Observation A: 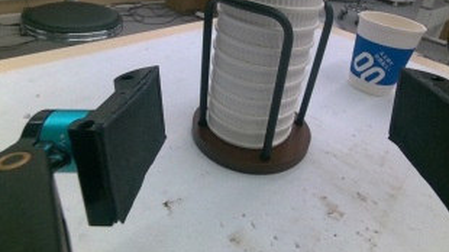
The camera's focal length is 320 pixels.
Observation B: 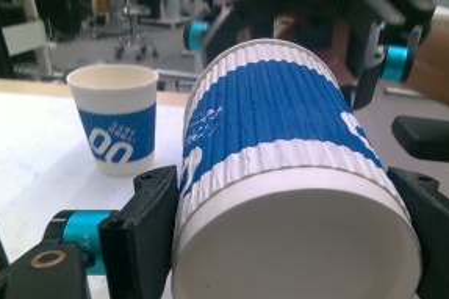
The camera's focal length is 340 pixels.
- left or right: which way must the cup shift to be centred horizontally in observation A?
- left
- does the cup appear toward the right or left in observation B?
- left
